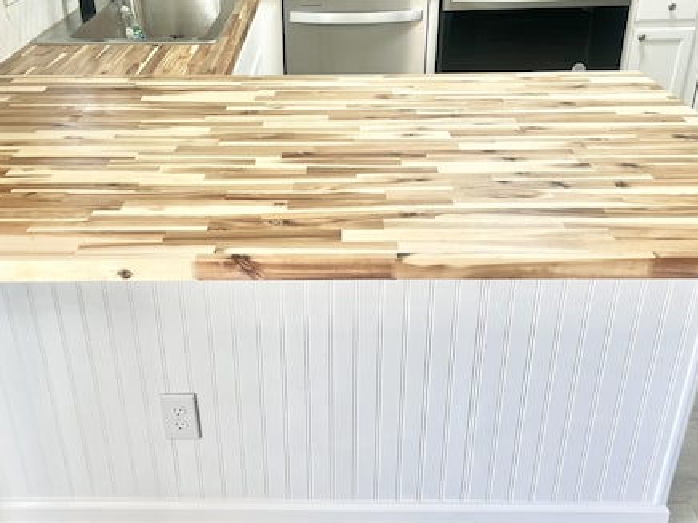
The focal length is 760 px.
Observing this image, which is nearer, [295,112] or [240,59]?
[295,112]

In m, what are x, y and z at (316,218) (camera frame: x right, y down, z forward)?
(-0.05, -0.06, 1.10)

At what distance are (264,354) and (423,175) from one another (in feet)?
1.72

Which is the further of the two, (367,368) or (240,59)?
(240,59)

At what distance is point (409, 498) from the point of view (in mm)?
1740

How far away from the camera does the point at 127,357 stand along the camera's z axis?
1.52 m

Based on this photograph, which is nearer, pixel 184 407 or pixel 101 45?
pixel 184 407

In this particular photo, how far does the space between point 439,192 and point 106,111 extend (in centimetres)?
77

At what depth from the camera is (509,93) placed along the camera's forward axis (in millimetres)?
1641

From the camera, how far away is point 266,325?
1.50 m

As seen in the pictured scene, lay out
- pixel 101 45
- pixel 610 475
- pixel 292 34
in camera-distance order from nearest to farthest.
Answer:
1. pixel 610 475
2. pixel 101 45
3. pixel 292 34

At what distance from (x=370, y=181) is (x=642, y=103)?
702mm

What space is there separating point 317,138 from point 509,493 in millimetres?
922

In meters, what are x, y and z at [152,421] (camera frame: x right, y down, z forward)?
(-0.42, 0.34, 1.61)

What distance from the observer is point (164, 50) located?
78.3 inches

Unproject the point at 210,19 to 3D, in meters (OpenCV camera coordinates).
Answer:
(-0.52, -0.91, 2.81)

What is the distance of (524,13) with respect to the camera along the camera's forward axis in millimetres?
3081

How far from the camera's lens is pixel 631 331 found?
5.03 feet

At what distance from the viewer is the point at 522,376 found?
1575mm

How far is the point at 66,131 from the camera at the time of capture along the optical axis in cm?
144

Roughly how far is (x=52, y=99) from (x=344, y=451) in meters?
1.00

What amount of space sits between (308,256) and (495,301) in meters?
0.60

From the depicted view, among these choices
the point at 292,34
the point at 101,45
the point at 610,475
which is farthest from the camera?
the point at 292,34
